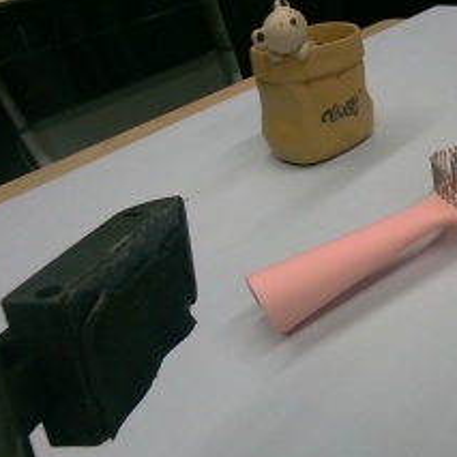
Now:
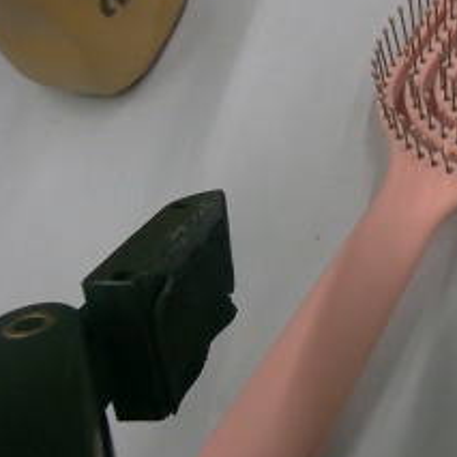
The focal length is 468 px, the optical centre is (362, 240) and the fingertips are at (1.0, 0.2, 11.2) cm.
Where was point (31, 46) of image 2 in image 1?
[280, 122]
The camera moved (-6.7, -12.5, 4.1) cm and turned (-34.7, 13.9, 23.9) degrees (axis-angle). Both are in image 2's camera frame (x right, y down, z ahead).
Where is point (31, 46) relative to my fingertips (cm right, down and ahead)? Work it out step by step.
Same point in image 1: (280, 122)
Lens distortion: small
Without the rotation = (280, 122) rotated by (34.7, -13.9, -23.9) degrees = (-63, -211)
Disparity in y = -211 - 46 = -257 px
Pixels from centre = -211 - 240 = -451 px
Depth = (focal length * move down - pixels from centre * move ahead) / disparity = (468 * (-12.5) - (-451) * 4.1) / (-257) = (-5850 - (-1849.1)) / (-257) = -4000.9 / (-257) = 15.6 cm
Right of the camera ≈ -11.2 cm
Down from the camera ≈ -6.6 cm
Offset = (right, down, depth) - fingertips = (-11.2, -6.6, 15.6) - (1.0, 0.2, 11.2) = (-12.2, -6.8, 4.4) cm
Between the fingers? no
